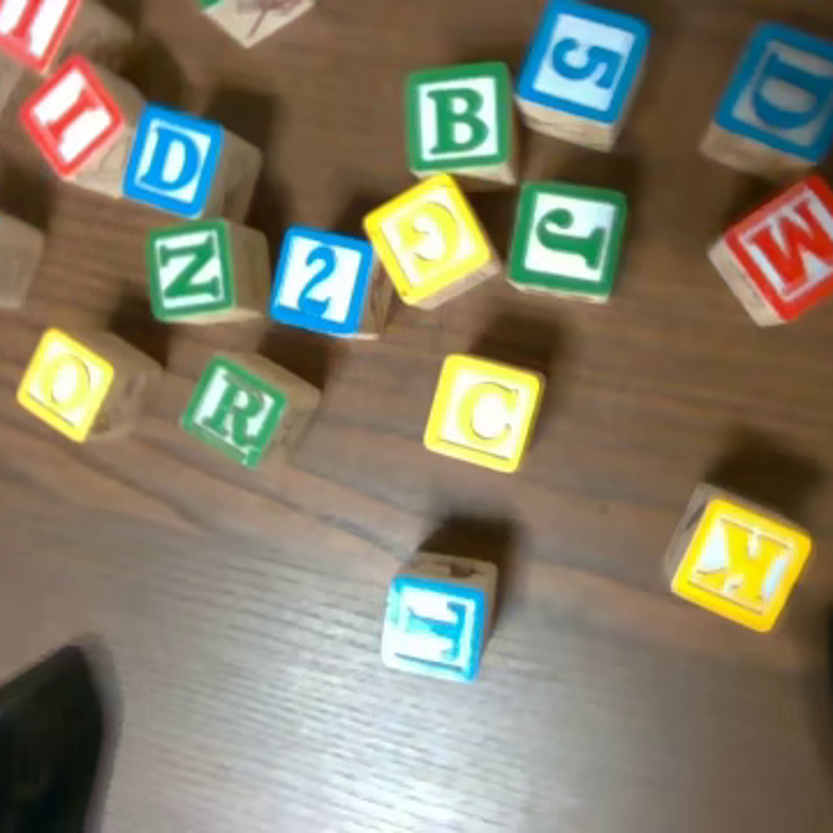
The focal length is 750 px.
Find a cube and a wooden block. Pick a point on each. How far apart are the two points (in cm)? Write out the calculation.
Cube: at (736, 551), depth ≈ 21.1 cm
Wooden block: at (443, 586), depth ≈ 23.1 cm
Gap across the image ≈ 8.4 cm
Depth gap = 23.1 - 21.1 = 2.0 cm
Straight-line distance = √(gap across the image² + depth gap²) = √(8.4² + 2.0²) = 8.6 cm
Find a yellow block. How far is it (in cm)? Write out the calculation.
Location: (484, 406)
Opposite edges: (470, 461), (496, 364)
Apparent size = √((496 - 470)² + (461 - 364)²) = 100 px
Actual size ≈ 3.0 cm
Depth = focal length · actual size / apparent size = 750 · 3.0 / 100 = 22.5 cm
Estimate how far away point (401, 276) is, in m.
0.226
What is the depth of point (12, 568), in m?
0.298
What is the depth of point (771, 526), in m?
0.209
